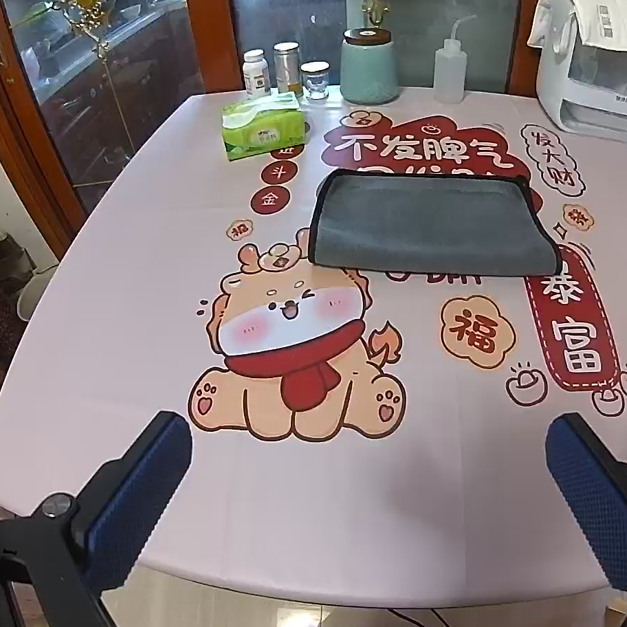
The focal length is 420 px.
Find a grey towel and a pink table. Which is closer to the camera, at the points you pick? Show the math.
Grey towel: at (432, 226), depth ≈ 51.4 cm
Pink table: at (126, 326), depth ≈ 44.6 cm
Compare the depths: 44.6 < 51.4
Closer: pink table
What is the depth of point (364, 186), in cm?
57.5
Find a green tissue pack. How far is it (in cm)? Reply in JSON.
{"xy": [264, 124], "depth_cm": 61.9}
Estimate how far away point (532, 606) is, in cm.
79.4
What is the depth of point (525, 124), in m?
0.729
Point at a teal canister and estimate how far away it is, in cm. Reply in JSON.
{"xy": [370, 68], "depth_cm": 70.3}
